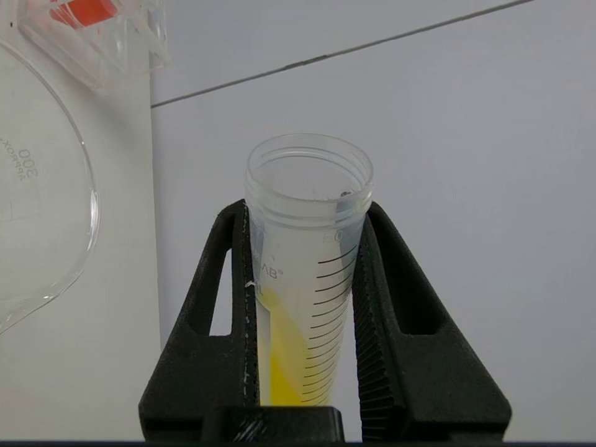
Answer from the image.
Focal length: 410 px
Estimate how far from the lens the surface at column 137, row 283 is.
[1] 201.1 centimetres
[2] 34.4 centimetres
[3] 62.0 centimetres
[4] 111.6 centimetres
2

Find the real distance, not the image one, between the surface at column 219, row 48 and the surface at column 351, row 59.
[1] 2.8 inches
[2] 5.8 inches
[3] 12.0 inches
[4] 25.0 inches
2

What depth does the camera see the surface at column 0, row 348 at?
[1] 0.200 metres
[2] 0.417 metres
1

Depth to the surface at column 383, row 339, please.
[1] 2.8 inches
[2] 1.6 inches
1

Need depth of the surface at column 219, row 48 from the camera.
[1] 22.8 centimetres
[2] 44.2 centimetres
2

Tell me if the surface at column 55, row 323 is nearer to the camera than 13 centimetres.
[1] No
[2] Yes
1

